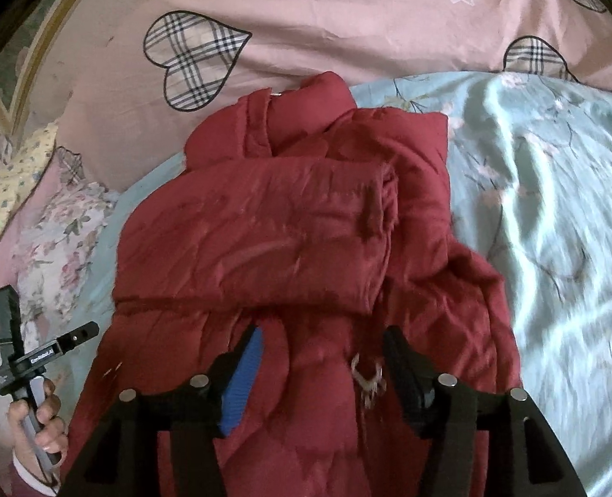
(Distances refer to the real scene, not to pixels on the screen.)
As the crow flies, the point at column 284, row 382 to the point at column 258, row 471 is 7cm.
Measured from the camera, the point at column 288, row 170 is 21cm away.
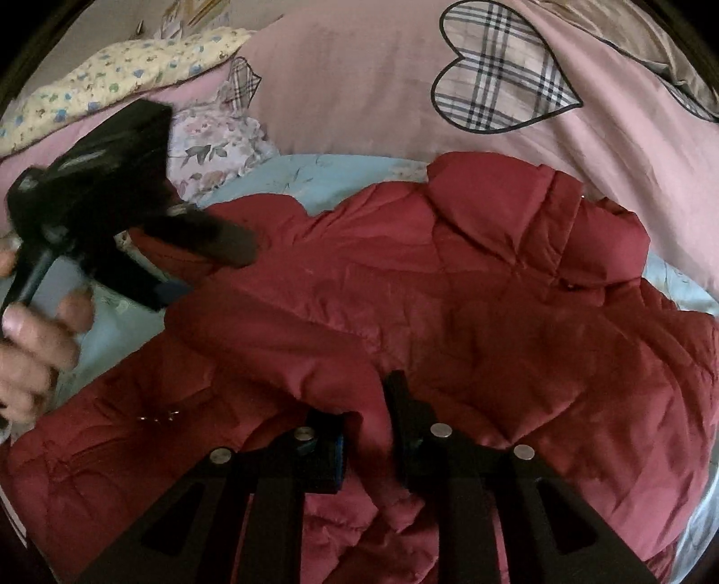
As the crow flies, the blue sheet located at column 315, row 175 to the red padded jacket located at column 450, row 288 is 31cm.
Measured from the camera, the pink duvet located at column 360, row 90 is 32cm away.
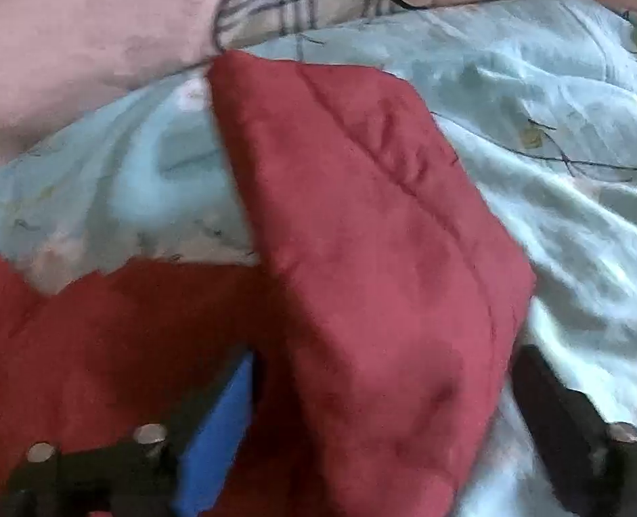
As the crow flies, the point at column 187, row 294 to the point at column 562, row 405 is 14cm.
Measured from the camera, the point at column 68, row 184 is 29cm away.
